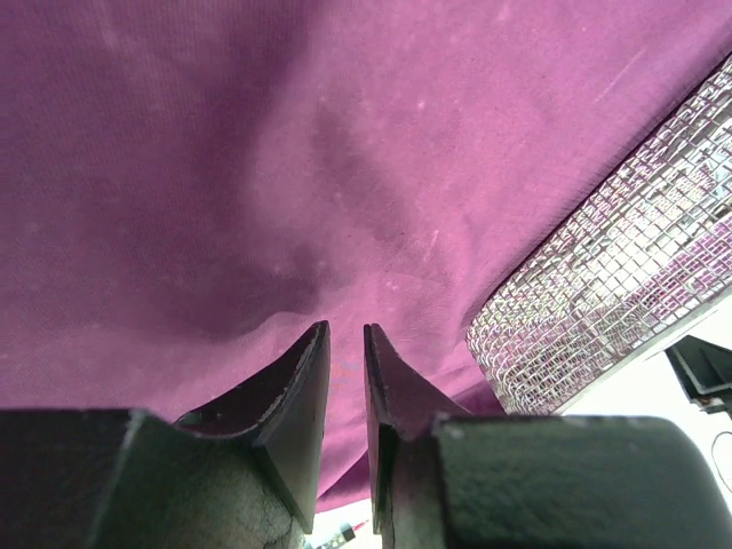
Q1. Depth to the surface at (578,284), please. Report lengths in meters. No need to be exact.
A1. ~0.20 m

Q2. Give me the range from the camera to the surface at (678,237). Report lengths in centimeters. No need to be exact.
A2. ~17 cm

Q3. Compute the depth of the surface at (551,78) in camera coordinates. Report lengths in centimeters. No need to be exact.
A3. ~12 cm

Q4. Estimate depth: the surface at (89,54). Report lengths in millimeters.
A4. ~64 mm

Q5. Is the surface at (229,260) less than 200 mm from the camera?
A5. yes

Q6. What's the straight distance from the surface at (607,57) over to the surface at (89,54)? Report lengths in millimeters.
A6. ~133 mm

